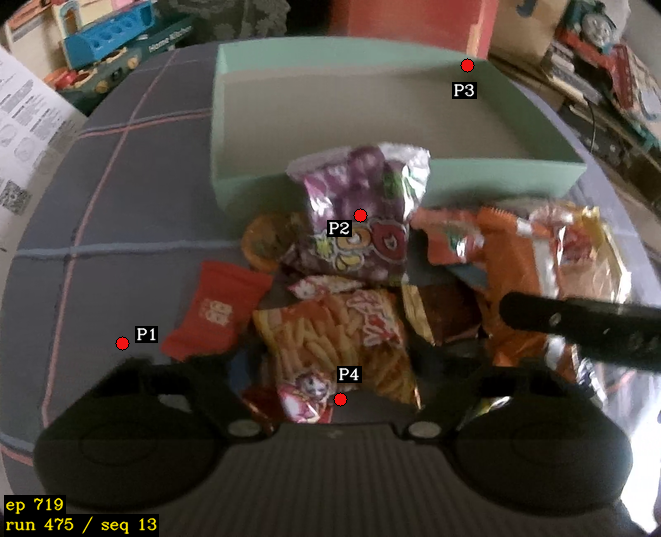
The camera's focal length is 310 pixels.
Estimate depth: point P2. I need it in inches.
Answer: 6.9 inches from the camera.
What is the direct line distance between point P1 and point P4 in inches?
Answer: 5.7 inches or so.
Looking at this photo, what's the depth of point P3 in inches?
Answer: Looks like 14.2 inches.
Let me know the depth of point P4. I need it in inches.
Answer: Its depth is about 6.5 inches.
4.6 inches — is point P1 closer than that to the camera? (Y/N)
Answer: N
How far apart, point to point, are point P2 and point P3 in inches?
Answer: I get 14.8 inches.
